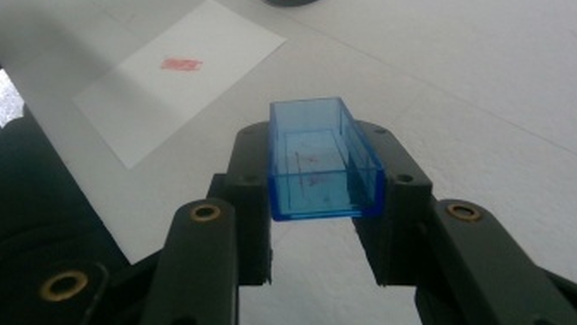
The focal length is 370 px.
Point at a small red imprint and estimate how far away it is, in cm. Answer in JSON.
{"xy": [176, 64], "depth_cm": 30.0}
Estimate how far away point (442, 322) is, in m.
0.066
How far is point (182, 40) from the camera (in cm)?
31.6
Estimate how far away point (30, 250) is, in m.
0.229
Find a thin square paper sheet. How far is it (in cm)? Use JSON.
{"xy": [139, 102], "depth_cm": 28.2}
